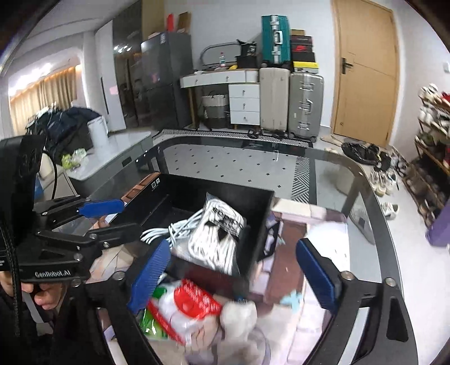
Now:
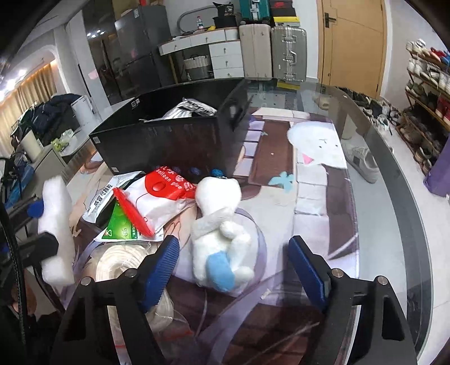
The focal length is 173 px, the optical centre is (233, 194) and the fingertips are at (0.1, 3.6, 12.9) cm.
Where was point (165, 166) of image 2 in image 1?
[192, 281]
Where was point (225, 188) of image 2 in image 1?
[245, 315]
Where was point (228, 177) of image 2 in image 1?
[247, 298]
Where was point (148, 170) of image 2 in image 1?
[173, 274]
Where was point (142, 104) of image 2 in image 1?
[161, 185]
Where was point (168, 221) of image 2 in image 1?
[194, 331]
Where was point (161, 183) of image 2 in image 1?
[190, 302]
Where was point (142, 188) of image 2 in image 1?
[172, 304]
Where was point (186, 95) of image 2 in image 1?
[211, 190]
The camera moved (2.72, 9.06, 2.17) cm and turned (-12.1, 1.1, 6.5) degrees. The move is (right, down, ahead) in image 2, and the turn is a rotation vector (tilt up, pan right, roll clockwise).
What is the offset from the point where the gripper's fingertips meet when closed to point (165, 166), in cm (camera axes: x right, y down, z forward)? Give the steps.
Same point in image 1: (192, 281)
Lens distortion: too large to triangulate
Depth ≈ 15.9 cm
Right of the camera ≈ -6.6 cm
Down from the camera ≈ -2.8 cm
From the fingertips = (right, down, depth) − fingertips = (-6.6, -2.8, 15.9) − (0.1, 3.6, 12.9) = (-6.7, -6.4, 3.0) cm
If I closed now, would that point be between the fingertips? no
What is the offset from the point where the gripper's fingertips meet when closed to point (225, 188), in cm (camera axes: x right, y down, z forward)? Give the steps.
Same point in image 1: (245, 315)
Lens distortion: too large to triangulate
Depth ≈ 13.7 cm
Right of the camera = (x − centre x) × depth ÷ focal length = (225 − 233) × 13.7 ÷ 173 = -0.6 cm
Down from the camera = (y − centre y) × depth ÷ focal length = (188 − 194) × 13.7 ÷ 173 = -0.5 cm
From the fingertips = (right, down, depth) − fingertips = (-0.6, -0.5, 13.7) − (0.1, 3.6, 12.9) = (-0.7, -4.1, 0.8) cm
If I closed now, would that point be between the fingertips? no
